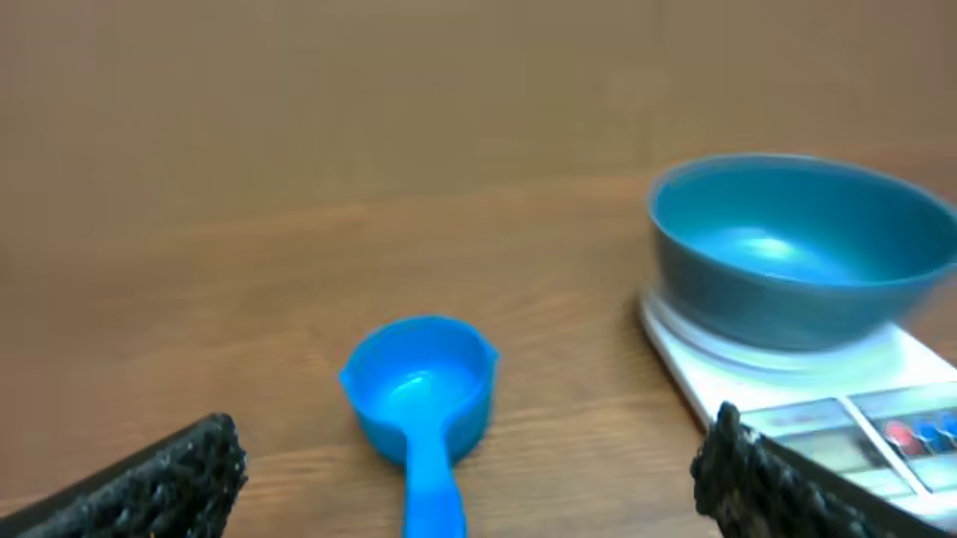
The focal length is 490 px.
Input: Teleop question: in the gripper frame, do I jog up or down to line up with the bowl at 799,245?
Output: Down.
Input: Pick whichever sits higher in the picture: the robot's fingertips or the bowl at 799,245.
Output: The bowl at 799,245.
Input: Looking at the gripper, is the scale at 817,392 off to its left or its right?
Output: Right.
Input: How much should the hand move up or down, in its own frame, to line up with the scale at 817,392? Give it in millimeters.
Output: 115 millimeters down.
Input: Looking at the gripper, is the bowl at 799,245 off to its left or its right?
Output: Right.
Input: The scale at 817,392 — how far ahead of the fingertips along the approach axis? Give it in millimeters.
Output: Around 150 millimeters.
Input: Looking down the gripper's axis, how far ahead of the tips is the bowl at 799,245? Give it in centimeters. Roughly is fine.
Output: Around 26 centimeters.
